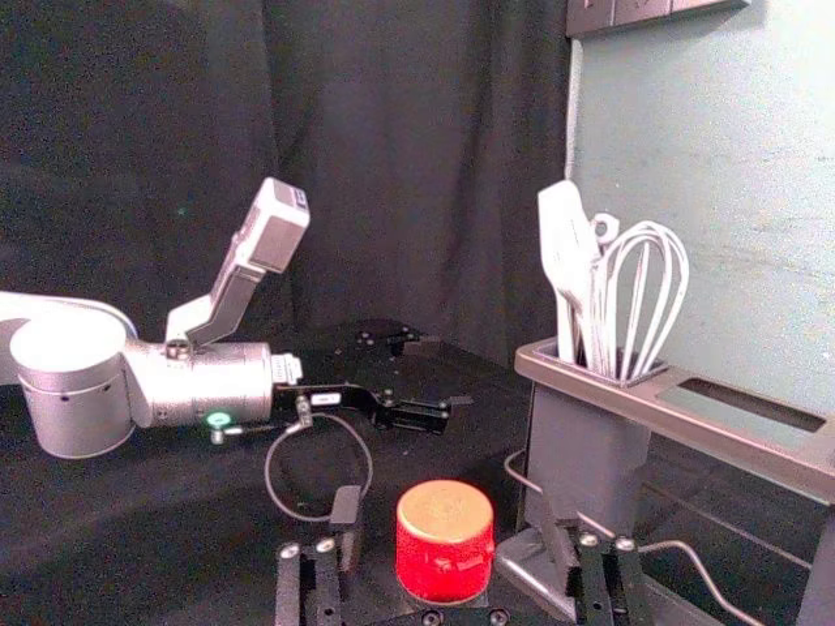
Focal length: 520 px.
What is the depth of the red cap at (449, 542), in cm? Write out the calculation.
True span ≈ 2.9 cm
Edges: (395, 542), (495, 542)
Span in the image = 495 - 395 = 100 px
Depth = focal length × true span / span in the image = 520 × 2.9 / 100 = 15.1 cm
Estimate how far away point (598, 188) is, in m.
0.858
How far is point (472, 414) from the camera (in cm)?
57.2
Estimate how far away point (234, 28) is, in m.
0.659
